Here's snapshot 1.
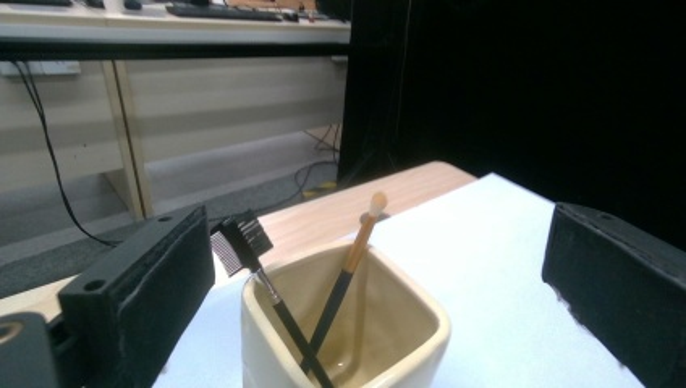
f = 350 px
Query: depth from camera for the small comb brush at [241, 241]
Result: About 16.1 cm from the camera.
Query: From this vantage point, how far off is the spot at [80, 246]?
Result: Looks like 121.3 cm.
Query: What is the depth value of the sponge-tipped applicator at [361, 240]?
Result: The depth is 19.8 cm.
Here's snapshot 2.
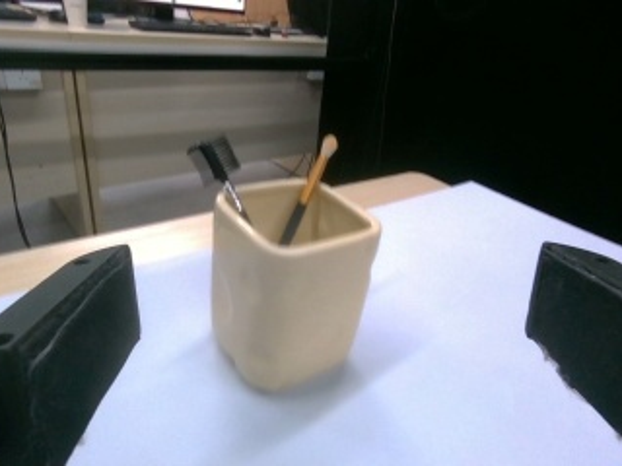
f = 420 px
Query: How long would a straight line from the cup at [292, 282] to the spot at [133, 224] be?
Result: approx 155.1 cm
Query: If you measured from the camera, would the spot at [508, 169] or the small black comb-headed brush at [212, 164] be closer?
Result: The small black comb-headed brush at [212, 164] is closer.
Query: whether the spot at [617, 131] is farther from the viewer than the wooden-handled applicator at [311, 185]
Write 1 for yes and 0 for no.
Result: 1
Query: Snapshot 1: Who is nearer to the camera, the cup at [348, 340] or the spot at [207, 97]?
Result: Going with the cup at [348, 340].
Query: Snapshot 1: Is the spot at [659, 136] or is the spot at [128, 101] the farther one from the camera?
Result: That would be the spot at [128, 101].
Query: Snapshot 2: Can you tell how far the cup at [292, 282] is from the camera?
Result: It's 21.4 cm away.
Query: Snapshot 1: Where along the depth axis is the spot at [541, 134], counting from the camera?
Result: Around 105.3 cm.
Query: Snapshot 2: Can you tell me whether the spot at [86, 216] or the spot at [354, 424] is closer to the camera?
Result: The spot at [354, 424] is closest.
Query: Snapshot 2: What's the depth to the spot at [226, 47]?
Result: About 137.9 cm.
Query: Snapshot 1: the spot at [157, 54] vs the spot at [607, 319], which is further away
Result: The spot at [157, 54] sits farther back.
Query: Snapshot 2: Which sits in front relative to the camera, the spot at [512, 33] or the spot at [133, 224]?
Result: The closer one is the spot at [512, 33].
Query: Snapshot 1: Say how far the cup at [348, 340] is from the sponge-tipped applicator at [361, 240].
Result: It's about 8.5 cm.
